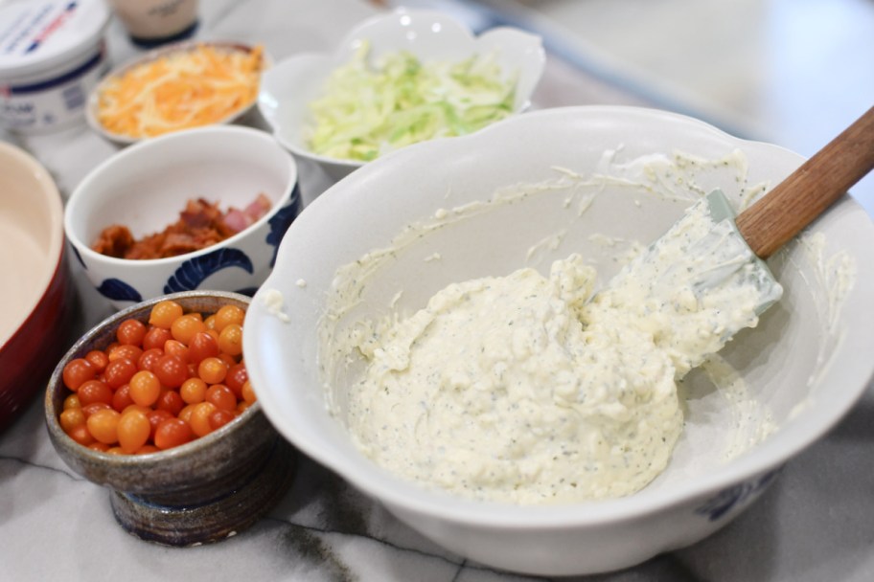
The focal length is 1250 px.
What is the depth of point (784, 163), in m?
0.617
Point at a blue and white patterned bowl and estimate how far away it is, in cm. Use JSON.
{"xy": [162, 199], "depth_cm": 79.7}
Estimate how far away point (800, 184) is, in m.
0.589
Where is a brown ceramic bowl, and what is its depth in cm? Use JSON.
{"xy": [185, 471], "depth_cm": 59.3}
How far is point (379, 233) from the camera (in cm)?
64.7
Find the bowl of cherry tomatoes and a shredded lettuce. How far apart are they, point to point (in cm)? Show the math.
Bowl of cherry tomatoes: at (170, 419), depth ≈ 60.9 cm
Shredded lettuce: at (404, 103), depth ≈ 81.3 cm
Gap across the image ≈ 21.5 cm
Depth gap = 81.3 - 60.9 = 20.4 cm
Total distance = √(gap across the image² + depth gap²) = √(21.5² + 20.4²) = 29.6 cm
